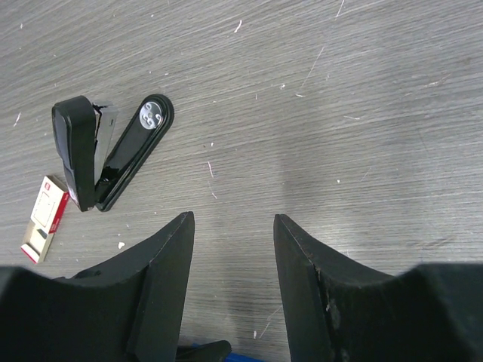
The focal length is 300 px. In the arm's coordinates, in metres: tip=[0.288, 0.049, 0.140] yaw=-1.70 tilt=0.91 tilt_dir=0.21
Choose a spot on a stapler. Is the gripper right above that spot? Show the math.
Stapler: at (98, 177)
Where the gripper would land: (291, 199)
Gap right in the image: about -0.194 m
Gap up in the image: about 0.019 m
Image right, in the arm's axes = (cos(yaw), sin(yaw)) = (cos(-1.70), sin(-1.70)) = (-0.129, -0.992)
Image up, in the arm's axes = (-sin(yaw), cos(yaw)) = (0.992, -0.129)
Move = gap right * image right + gap up * image up = -0.194 * (-0.129, -0.992) + 0.019 * (0.992, -0.129) = (0.044, 0.190) m
Target = tip + move = (0.288, 0.049) + (0.044, 0.190) = (0.332, 0.239) m
Length of the move = sqrt(0.044^2 + 0.190^2) = 0.195 m
Lined up (within 0.02 m)? 0.195 >= 0.02, so no
